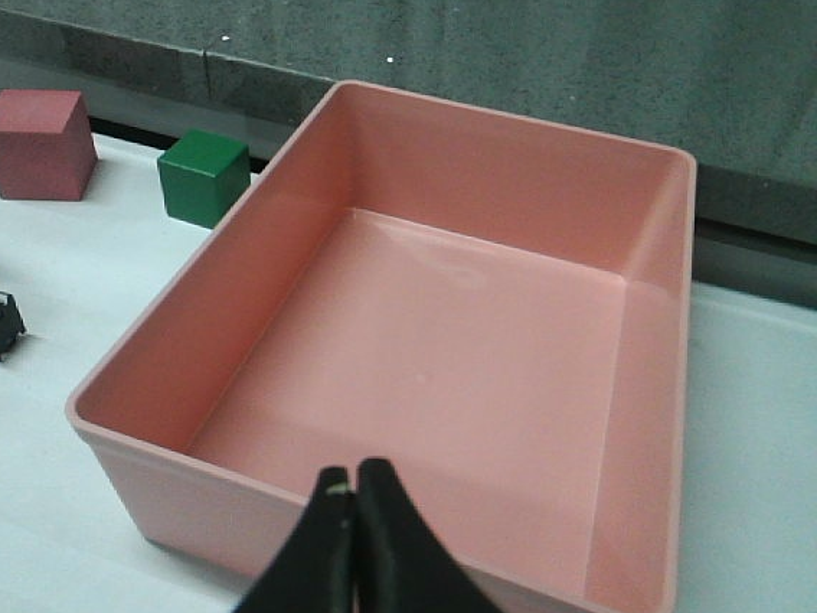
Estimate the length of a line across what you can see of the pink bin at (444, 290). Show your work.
Physical size ≈ 23.6 cm
Edge pixels: (173, 279), (681, 424)
Size in the image = √((681 - 173)² + (424 - 279)²) = 528 px
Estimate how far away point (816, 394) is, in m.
0.446
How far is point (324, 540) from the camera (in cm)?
8.7
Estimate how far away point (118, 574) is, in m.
0.344
